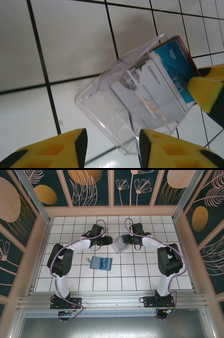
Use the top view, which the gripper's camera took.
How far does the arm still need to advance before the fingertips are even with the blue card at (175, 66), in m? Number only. 0.084
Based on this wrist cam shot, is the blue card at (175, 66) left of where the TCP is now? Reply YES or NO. NO
